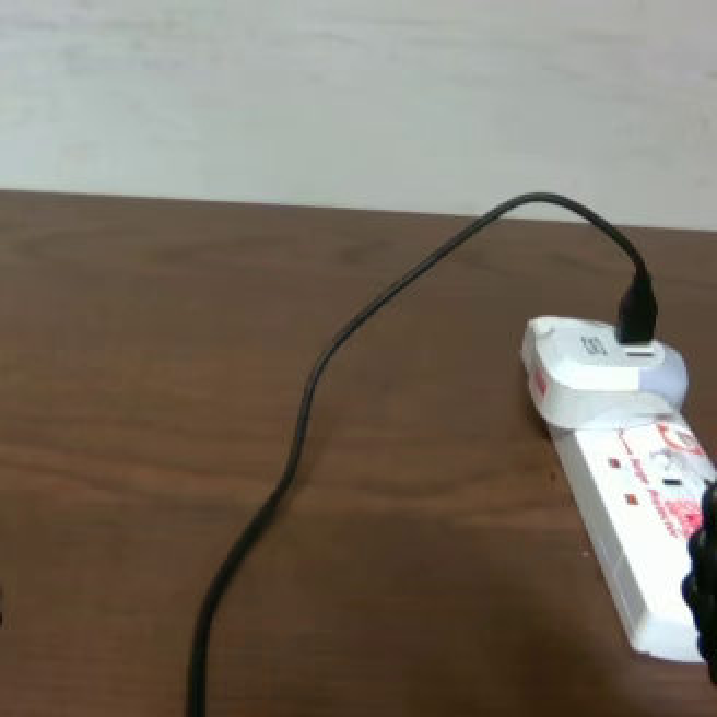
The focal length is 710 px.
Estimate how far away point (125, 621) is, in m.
0.27
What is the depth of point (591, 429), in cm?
33.4
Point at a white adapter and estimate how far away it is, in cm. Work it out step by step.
Position in the image: (606, 388)
Opposite edges: (577, 505), (705, 454)
Apparent size = sqrt((705 - 577)**2 + (505 - 454)**2) = 138 px
Physical size ~ 6.6 cm
Depth = focal length * physical size / apparent size = 710 * 6.6 / 138 = 34.0 cm
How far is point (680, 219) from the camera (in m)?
0.61
